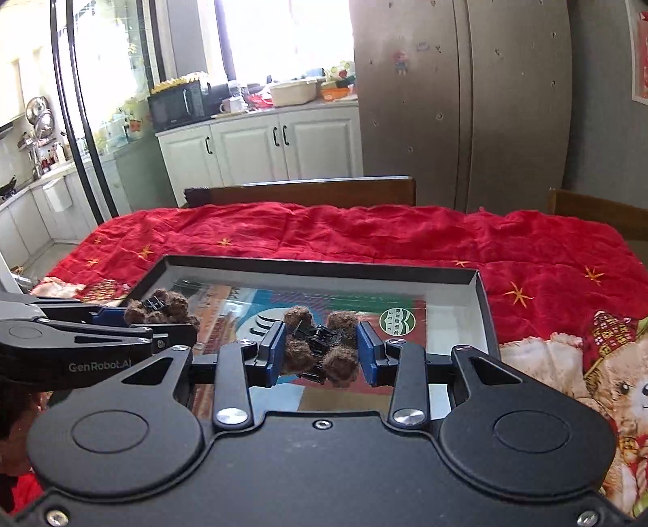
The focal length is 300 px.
[request] Camera-to-point at [523, 349] range?
[reply] 19.2 cm
[request] Check: the point at [542, 194] nearer than 200 cm to camera? Write 1 for yes and 0 for no.
[reply] 1
[request] In the actual world, the point at [434, 317] is how far from the point at [267, 153]?
[reply] 158.8 cm
[request] Estimate the distance from the camera to the point at [267, 153].
[reply] 163.2 cm
